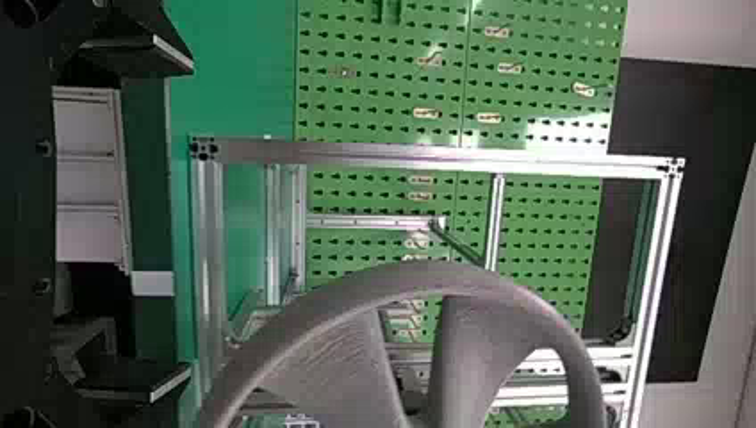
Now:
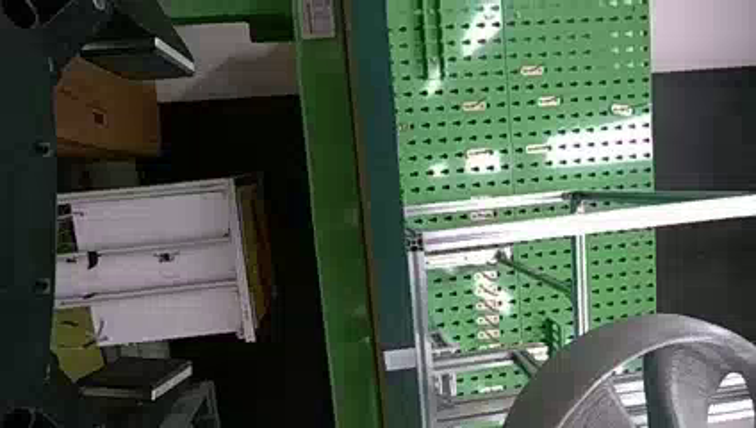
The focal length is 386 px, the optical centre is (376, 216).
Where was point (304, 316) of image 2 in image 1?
hidden
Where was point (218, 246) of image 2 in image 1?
[100, 166]
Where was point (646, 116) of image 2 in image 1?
[608, 101]
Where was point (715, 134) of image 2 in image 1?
[676, 131]
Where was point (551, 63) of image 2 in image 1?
[518, 27]
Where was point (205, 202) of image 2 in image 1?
[92, 113]
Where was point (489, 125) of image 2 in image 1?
[442, 85]
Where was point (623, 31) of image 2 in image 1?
[599, 4]
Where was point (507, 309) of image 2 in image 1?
hidden
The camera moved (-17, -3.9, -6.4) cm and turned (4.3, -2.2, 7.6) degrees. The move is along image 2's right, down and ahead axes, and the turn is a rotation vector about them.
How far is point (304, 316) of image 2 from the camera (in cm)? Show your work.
Match in image 1: hidden, so can't triangulate
Depth ≈ 125.3 cm
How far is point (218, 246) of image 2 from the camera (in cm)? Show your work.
Match in image 1: (100, 166)
Lens distortion: small
With the camera's turn undone = (100, 166) rotated by (-4.3, 2.2, -7.6) degrees = (121, 231)
Parallax in x = 121 − 218 = -97 px
Pixels from centre = 121 − 376 = -255 px
Depth = (focal length × move right − pixels from centre × move ahead) ÷ parallax = (386 × (-17) − (-255) × (-6.4)) ÷ (-97) = (-6562 − 1632) ÷ (-97) = -8194 ÷ (-97) = 84.5 cm
